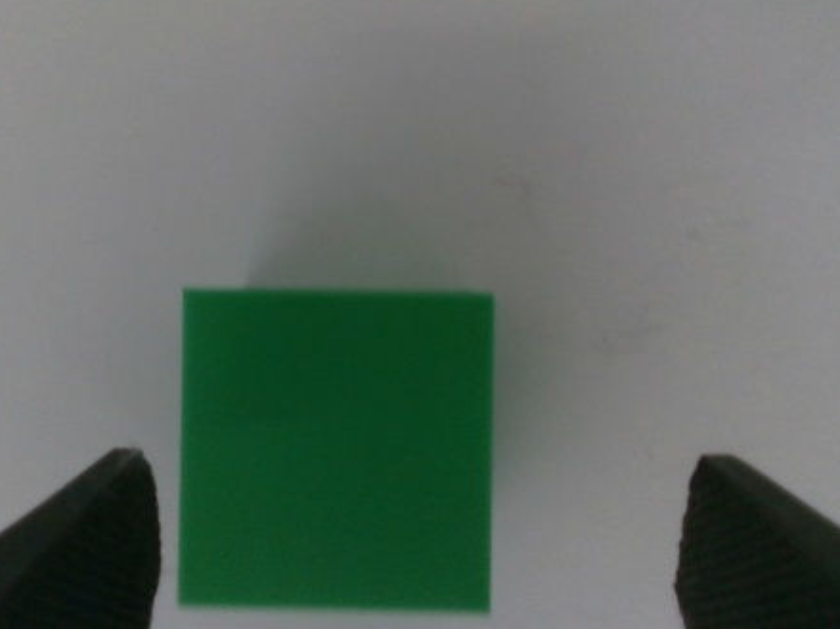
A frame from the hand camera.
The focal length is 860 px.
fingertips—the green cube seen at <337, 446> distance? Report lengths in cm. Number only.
2.6
